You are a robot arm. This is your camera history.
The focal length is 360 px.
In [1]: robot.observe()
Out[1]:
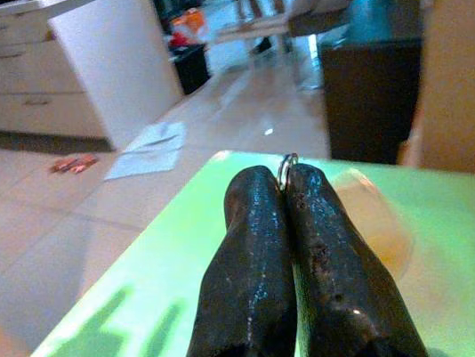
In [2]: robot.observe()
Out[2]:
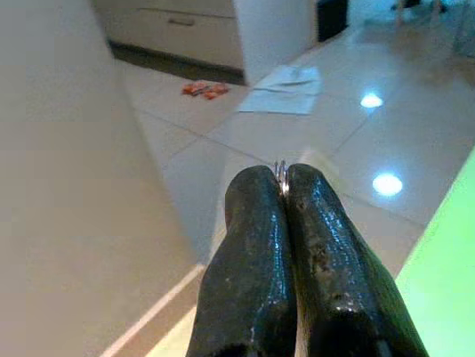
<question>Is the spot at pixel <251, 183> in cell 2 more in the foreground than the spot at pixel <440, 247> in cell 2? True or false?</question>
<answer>True</answer>
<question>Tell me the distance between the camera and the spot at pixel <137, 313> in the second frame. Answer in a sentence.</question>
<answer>The distance between the lens and the spot at pixel <137, 313> in the second frame is 818mm.</answer>
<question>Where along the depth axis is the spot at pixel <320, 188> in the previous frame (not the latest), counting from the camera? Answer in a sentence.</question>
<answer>The spot at pixel <320, 188> in the previous frame (not the latest) appears at a camera distance of 81mm.</answer>
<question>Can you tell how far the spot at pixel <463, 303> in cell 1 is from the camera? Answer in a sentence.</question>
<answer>From the lens, the spot at pixel <463, 303> in cell 1 is about 296mm away.</answer>
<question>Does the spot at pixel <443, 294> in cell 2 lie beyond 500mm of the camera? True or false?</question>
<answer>False</answer>
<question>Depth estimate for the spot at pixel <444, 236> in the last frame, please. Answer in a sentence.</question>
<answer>The spot at pixel <444, 236> in the last frame has a depth from the camera of 303mm.</answer>
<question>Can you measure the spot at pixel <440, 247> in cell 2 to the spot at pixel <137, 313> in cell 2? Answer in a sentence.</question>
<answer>Taking depth into account, the spot at pixel <440, 247> in cell 2 and the spot at pixel <137, 313> in cell 2 are 692mm apart.</answer>
